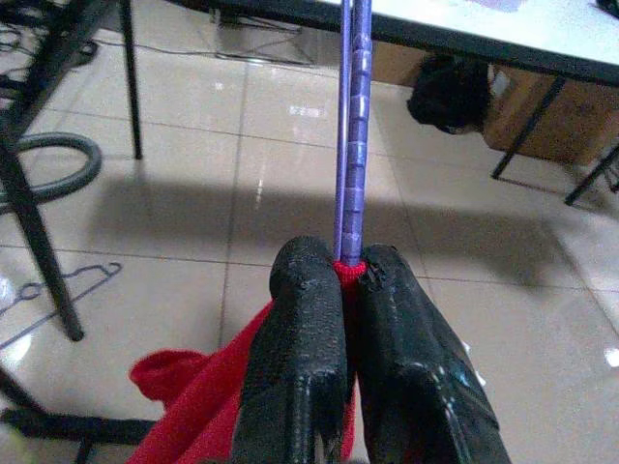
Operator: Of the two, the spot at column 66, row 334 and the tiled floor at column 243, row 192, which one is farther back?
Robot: the tiled floor at column 243, row 192
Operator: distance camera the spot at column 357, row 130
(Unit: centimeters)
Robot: approx. 8.2 centimeters
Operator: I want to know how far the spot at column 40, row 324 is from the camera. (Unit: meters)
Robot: approx. 0.819 meters
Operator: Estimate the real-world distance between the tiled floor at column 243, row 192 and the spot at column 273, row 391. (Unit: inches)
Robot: approx. 45.4 inches
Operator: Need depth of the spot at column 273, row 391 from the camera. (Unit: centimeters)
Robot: approx. 5.6 centimeters
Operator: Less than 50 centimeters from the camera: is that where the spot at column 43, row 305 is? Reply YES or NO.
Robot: NO
